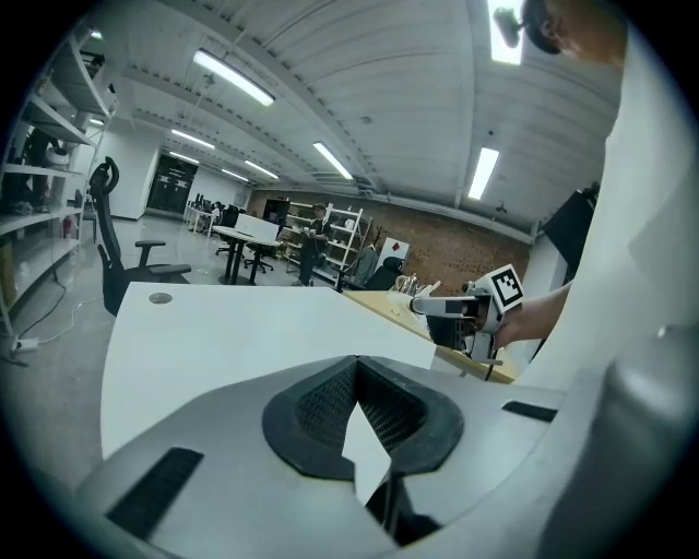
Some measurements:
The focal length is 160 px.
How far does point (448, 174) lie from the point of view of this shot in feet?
roughly 8 ft
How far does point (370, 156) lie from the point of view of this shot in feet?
roughly 9 ft
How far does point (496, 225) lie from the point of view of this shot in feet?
roughly 9 ft
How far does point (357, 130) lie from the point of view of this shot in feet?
roughly 7 ft
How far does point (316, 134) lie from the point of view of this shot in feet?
roughly 8 ft
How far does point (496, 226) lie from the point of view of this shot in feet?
roughly 9 ft
